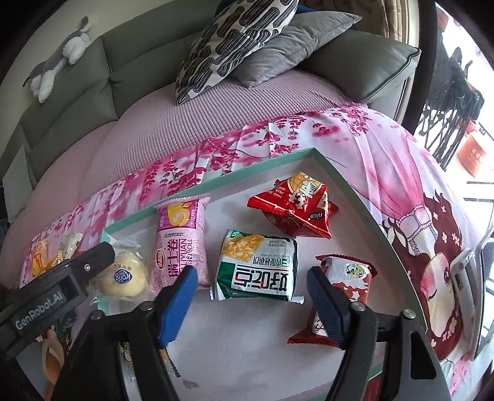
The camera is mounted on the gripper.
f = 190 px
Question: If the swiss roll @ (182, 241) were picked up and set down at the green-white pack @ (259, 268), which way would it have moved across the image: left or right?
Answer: right

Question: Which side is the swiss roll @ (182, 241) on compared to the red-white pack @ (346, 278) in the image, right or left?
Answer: left

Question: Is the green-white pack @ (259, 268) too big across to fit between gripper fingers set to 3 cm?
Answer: yes

